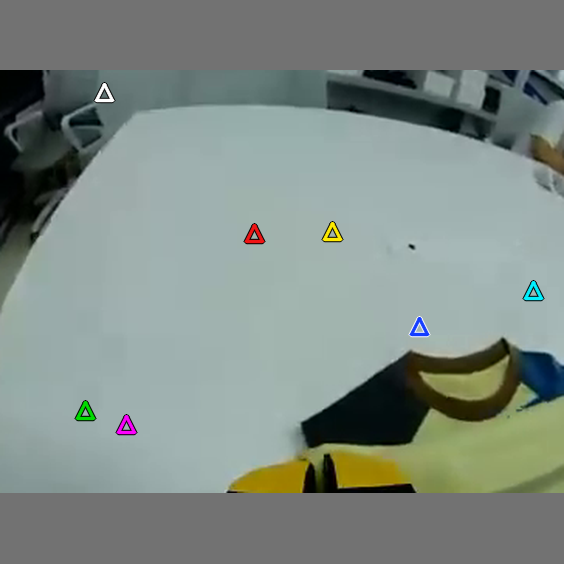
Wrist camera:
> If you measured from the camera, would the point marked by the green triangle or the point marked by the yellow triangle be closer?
The point marked by the green triangle
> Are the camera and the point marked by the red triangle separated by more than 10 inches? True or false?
True
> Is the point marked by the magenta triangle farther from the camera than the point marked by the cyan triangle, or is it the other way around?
The point marked by the cyan triangle
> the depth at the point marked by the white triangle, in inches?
70.3 inches
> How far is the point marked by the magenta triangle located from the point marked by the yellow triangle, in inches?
11.7 inches
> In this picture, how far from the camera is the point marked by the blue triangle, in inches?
11.4 inches
